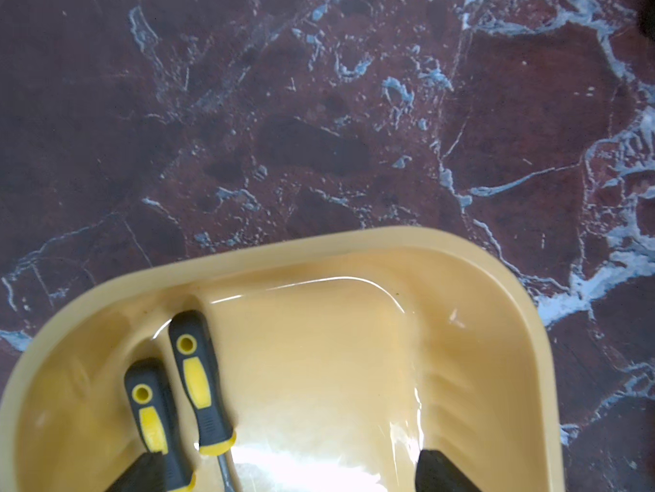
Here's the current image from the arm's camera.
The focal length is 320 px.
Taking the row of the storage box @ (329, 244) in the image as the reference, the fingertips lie below it.
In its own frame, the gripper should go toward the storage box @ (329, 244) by 1cm to the right and 6cm up.
